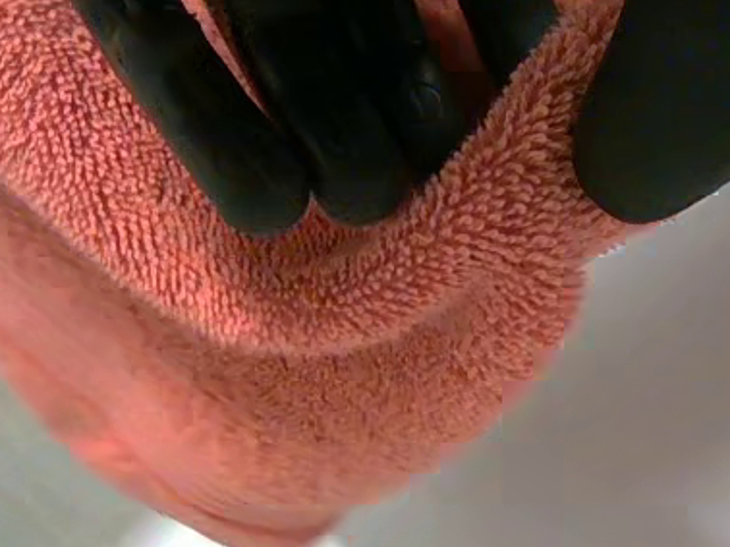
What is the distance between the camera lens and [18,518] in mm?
610

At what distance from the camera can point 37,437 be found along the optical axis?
0.603m

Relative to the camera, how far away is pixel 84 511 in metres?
0.624

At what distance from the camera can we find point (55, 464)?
611 mm
